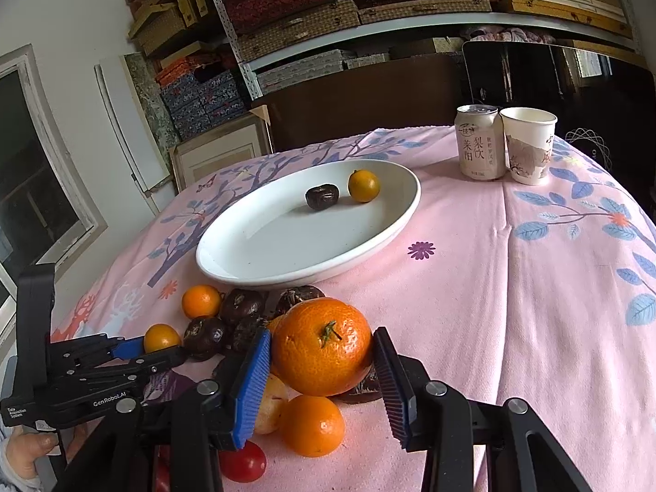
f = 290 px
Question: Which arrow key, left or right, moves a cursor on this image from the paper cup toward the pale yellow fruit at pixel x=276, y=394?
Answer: Left.

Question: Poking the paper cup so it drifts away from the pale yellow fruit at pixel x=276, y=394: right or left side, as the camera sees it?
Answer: Left.

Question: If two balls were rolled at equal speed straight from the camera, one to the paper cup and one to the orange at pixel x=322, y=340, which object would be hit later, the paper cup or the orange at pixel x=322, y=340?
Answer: The paper cup.

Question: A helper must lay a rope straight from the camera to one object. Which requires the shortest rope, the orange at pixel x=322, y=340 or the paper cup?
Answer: The orange.

